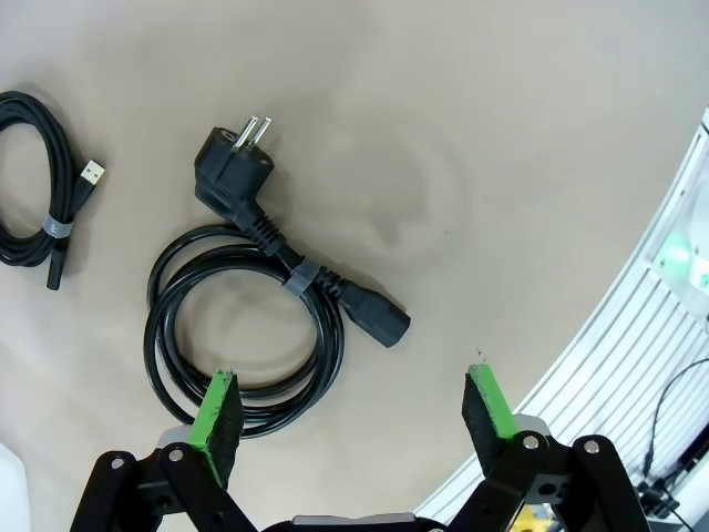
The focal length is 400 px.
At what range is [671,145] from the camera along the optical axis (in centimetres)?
20.3

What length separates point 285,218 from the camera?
0.223 m

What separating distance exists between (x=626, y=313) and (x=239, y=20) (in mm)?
488

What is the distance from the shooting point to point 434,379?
259 mm

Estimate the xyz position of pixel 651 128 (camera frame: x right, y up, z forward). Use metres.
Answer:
(0.199, 0.098, 0.200)

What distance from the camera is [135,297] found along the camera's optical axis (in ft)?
0.785

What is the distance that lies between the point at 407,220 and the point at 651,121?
0.183 meters

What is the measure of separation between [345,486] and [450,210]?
0.227m

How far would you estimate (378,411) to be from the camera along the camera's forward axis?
0.267m

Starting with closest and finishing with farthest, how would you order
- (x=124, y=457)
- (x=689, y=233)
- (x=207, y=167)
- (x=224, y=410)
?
(x=124, y=457)
(x=224, y=410)
(x=207, y=167)
(x=689, y=233)

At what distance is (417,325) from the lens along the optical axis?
24.5 cm

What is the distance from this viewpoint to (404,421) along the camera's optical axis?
0.886 feet

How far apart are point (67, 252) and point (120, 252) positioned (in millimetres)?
47

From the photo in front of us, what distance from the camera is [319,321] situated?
22.6 cm

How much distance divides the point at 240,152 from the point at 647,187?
0.832 ft

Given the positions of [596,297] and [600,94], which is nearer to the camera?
[600,94]

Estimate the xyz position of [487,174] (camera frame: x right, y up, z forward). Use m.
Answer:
(0.077, 0.057, 0.214)

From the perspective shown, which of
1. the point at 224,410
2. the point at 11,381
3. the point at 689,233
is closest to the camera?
the point at 224,410

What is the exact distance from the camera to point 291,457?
28.2 centimetres

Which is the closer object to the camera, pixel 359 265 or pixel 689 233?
pixel 359 265

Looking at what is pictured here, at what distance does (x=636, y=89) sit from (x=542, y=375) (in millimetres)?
208

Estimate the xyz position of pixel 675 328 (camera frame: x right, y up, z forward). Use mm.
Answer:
(437, -72, 415)

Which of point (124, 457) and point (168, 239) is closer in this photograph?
point (124, 457)
